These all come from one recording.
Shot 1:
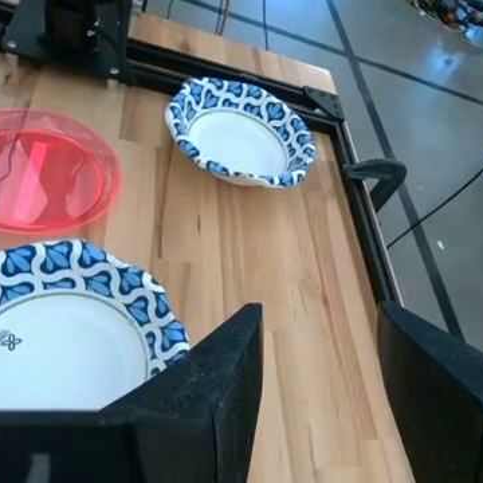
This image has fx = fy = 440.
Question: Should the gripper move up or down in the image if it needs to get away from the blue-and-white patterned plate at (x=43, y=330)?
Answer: up

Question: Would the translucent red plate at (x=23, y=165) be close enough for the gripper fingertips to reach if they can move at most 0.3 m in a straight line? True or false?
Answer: False.

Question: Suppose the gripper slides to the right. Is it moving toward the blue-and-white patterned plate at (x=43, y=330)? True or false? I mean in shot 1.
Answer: False.

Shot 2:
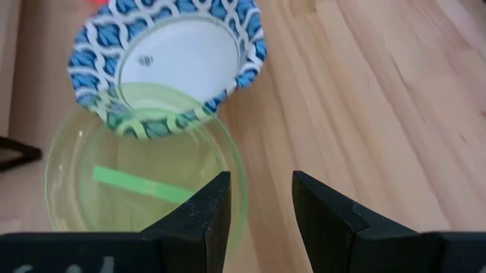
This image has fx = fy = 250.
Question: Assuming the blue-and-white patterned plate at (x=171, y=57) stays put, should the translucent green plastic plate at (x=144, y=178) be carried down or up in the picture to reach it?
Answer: up

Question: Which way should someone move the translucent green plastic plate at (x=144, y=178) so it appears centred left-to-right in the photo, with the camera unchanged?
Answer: right

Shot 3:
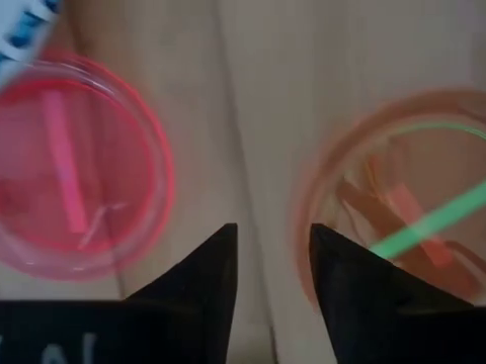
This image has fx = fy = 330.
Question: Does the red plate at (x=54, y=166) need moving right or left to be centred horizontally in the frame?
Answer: right

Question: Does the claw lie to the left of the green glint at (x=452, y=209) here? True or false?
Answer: True.

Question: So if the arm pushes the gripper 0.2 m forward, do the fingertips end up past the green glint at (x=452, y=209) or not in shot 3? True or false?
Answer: True.

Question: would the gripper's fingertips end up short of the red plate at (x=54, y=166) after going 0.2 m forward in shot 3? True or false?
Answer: False.

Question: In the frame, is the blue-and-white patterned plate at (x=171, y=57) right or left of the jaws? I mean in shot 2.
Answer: left

